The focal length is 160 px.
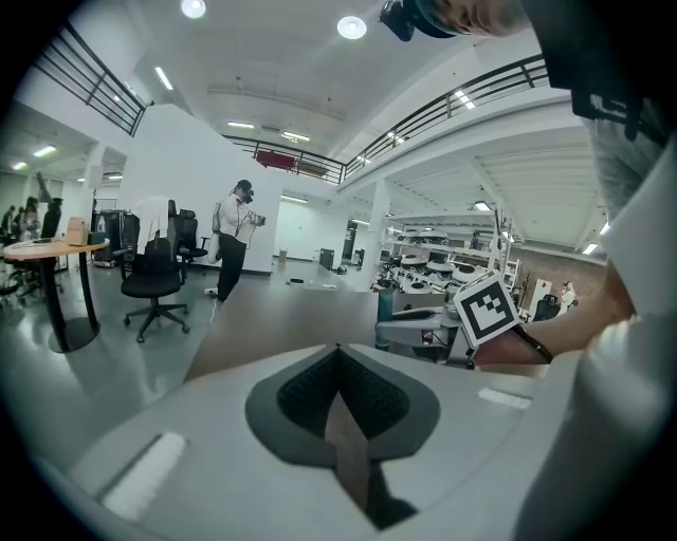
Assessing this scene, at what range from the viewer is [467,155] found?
140.1 centimetres

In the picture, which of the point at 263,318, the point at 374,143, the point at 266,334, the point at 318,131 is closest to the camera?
the point at 266,334

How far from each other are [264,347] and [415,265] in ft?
7.641

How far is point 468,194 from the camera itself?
2.726m

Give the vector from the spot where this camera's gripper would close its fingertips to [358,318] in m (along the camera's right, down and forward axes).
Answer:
(0.048, 0.081, 0.302)

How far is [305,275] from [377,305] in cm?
355.9

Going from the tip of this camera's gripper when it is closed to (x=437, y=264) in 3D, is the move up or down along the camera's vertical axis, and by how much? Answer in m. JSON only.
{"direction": "up", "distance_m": 0.099}

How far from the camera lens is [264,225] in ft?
10.120

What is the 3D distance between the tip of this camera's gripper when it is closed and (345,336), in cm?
22.4

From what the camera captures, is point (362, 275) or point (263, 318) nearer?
point (263, 318)

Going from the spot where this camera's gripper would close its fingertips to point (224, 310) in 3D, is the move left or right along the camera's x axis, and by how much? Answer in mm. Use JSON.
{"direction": "left", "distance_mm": 255}

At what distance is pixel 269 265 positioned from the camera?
10.781 ft

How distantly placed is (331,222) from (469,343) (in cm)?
600.9

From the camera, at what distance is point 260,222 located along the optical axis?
1.780 m

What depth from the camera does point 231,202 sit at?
1.532 metres

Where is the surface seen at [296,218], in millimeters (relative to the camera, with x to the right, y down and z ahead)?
(-1431, -1782, 5433)

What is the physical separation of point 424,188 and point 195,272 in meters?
5.170

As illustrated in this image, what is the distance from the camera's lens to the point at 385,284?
2.648 m

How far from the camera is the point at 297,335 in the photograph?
28.6cm

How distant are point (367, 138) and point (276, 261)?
554.0 cm

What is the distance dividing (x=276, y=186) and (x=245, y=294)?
10.876ft

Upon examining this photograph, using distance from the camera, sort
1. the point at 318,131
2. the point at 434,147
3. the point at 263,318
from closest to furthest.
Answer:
1. the point at 263,318
2. the point at 434,147
3. the point at 318,131

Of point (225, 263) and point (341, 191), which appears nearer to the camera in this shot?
point (225, 263)

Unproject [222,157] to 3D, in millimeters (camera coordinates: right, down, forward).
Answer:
(-2242, -2170, 2358)

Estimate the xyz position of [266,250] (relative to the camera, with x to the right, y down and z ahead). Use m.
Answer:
(-1.499, -0.366, 3.197)

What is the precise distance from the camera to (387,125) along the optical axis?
3.926 meters

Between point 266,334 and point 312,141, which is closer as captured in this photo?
point 266,334
